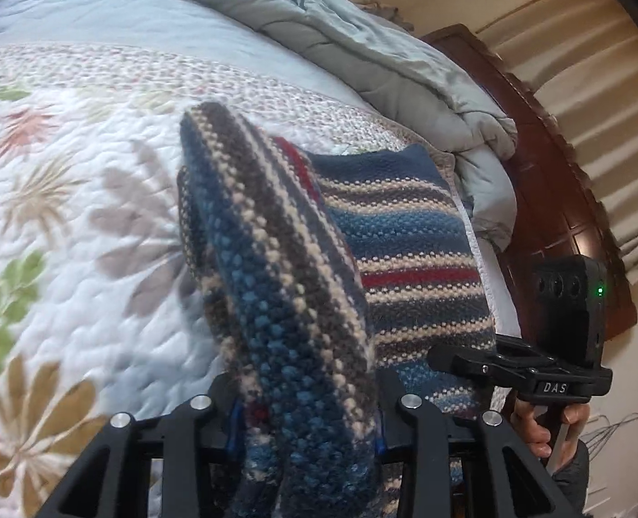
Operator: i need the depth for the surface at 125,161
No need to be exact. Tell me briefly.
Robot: 8 in from the camera.
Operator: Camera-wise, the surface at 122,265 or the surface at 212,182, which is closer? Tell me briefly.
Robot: The surface at 212,182 is nearer.
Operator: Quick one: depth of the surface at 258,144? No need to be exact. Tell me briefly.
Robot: I'd say 4 in.
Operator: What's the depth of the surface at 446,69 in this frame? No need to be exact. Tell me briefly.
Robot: I'd say 27 in.
